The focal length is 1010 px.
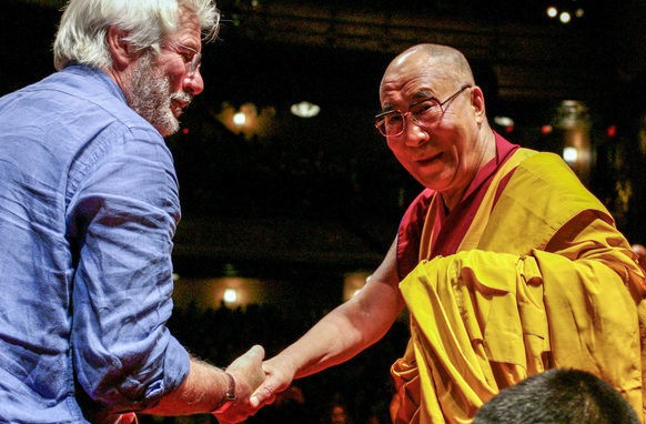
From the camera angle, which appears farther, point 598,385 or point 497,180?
point 497,180

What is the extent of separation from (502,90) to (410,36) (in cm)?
163

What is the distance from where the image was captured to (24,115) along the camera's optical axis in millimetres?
1907

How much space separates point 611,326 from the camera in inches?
93.9

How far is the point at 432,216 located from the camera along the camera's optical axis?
3004mm

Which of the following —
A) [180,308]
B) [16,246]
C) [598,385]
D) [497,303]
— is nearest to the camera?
[598,385]

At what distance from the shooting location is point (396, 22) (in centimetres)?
1515

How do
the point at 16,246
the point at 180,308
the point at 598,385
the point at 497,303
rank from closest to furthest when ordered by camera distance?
the point at 598,385 → the point at 16,246 → the point at 497,303 → the point at 180,308

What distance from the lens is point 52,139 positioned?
73.4 inches

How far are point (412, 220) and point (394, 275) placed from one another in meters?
0.18

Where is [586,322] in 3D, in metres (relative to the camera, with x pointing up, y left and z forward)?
(-0.26, -0.63, 2.40)

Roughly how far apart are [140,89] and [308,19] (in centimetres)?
1303

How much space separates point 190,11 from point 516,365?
3.61 feet

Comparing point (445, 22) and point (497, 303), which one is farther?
point (445, 22)

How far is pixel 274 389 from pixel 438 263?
565mm

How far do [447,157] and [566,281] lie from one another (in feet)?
2.04

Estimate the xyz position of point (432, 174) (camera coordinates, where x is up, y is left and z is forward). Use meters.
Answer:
(0.11, -0.31, 2.90)

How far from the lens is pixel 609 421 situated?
4.82 feet

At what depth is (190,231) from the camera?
1459cm

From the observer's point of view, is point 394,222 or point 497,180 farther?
point 394,222

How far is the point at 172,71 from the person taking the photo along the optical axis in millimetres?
2144

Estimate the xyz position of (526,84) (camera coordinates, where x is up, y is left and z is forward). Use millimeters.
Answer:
(1948, -3121, 15324)

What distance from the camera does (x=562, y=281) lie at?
2.41 metres
